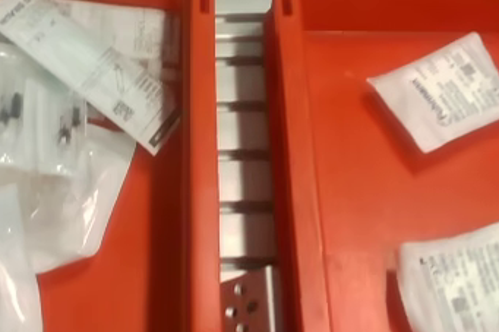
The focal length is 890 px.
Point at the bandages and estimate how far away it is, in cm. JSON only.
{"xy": [445, 88], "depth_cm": 61.8}
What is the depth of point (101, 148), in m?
0.604
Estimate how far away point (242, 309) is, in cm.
53.2
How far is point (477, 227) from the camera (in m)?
0.590
